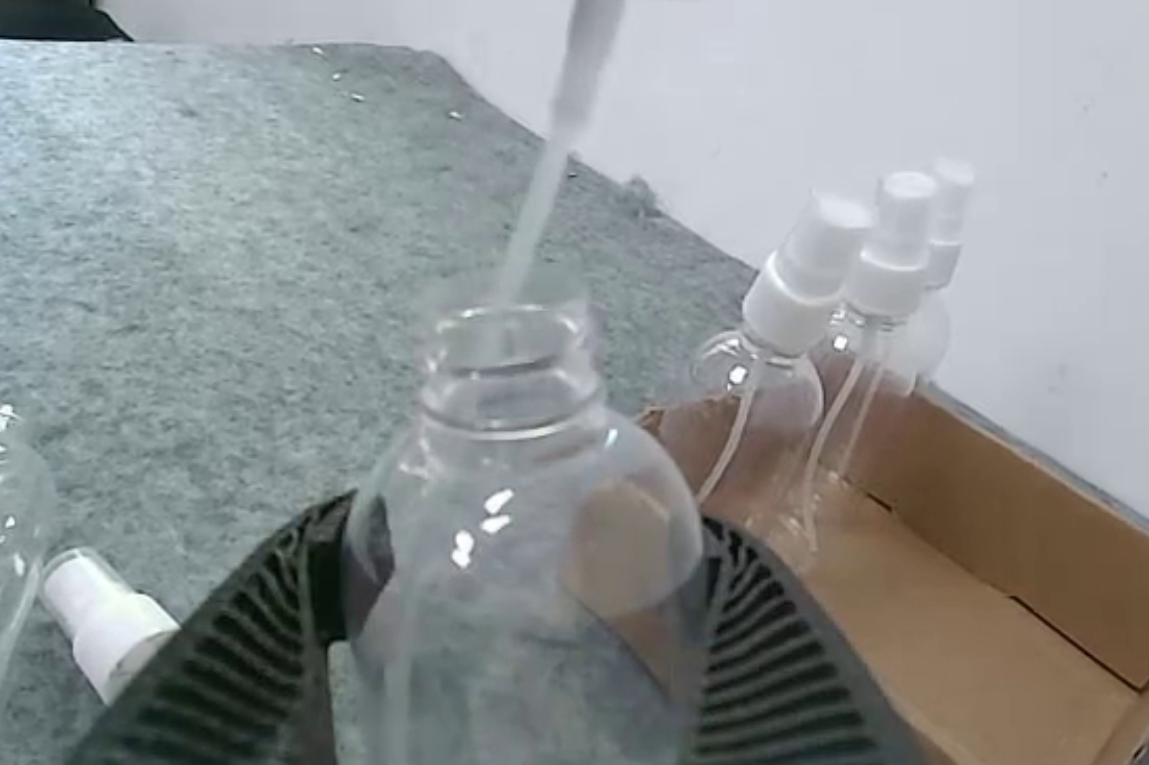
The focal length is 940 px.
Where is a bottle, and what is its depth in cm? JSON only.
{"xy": [526, 568], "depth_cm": 10.4}
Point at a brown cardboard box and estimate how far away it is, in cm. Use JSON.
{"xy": [1022, 620], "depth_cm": 34.5}
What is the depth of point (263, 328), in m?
0.383
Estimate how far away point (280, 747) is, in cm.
8.2
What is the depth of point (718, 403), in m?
0.261
